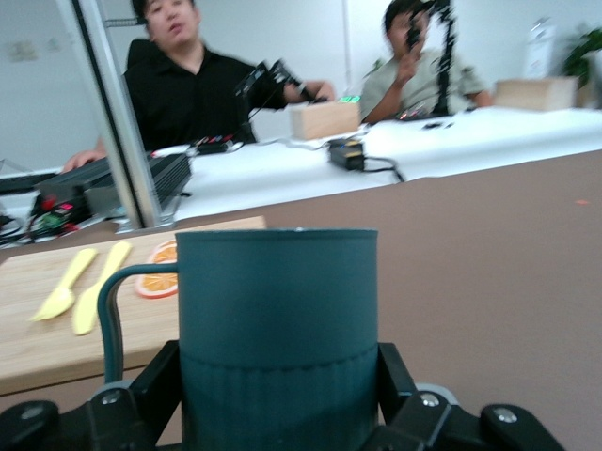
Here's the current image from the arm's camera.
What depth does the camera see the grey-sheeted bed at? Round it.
This image doesn't seem to have a grey-sheeted bed in it.
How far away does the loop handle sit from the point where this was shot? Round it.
15 centimeters from the camera.
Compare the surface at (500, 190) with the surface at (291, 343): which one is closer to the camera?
The surface at (291, 343) is nearer.
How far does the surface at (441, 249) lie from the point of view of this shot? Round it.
Maybe 40 centimeters.
